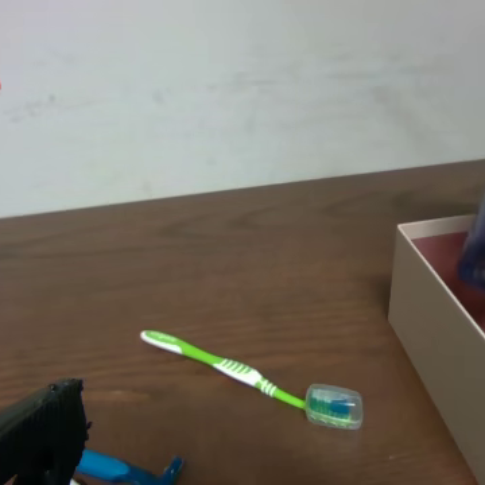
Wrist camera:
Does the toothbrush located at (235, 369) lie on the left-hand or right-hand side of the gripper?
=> left
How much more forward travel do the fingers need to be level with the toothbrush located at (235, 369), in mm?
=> 173
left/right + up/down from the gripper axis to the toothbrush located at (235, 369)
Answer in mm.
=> 35 left, 149 down
